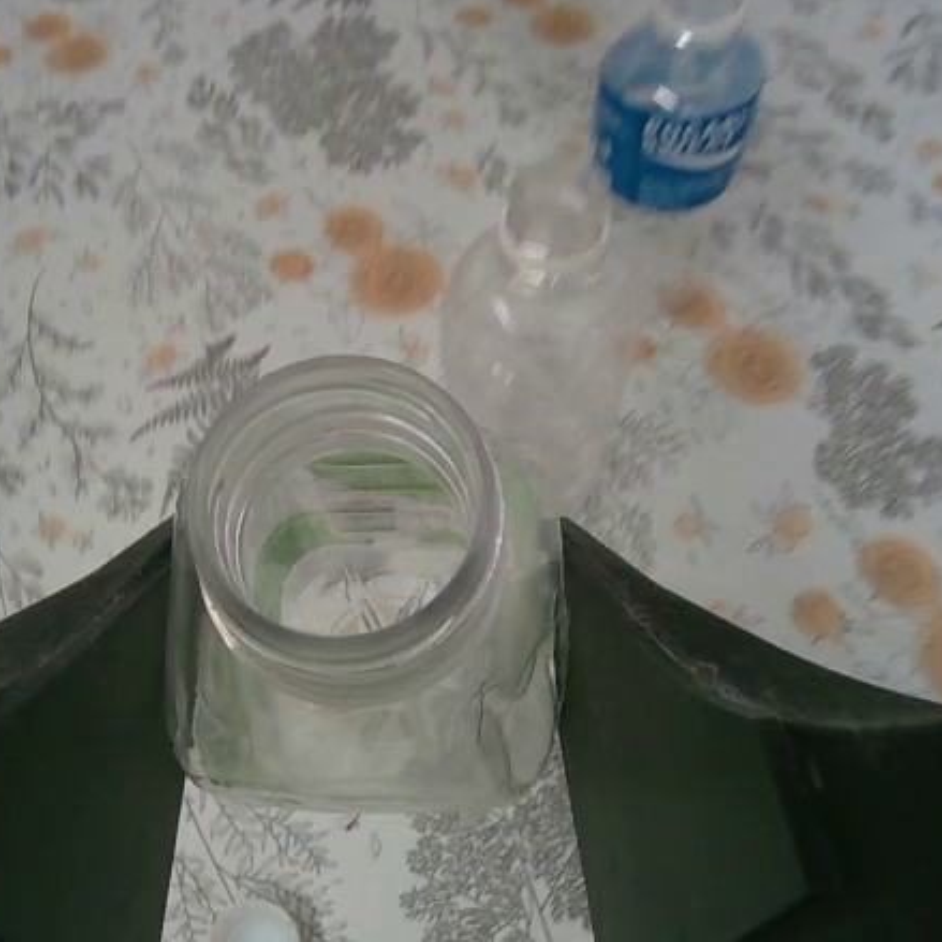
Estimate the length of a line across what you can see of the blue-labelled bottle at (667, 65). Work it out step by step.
Physical size ≈ 5.7 cm
Opposite edges: (610, 50), (761, 90)
Size in pixels = √((761 - 610)² + (90 - 50)²) = 156 px
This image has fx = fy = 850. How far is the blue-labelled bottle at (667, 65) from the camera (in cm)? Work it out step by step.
Distance = focal length · physical size / size in pixels = 850 · 5.7 / 156 = 31.1 cm
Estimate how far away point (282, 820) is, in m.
0.301
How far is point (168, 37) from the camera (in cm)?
53.8
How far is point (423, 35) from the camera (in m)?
0.521
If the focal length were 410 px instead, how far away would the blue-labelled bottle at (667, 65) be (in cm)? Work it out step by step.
Distance = focal length · physical size / size in pixels = 410 · 5.7 / 156 = 15.0 cm
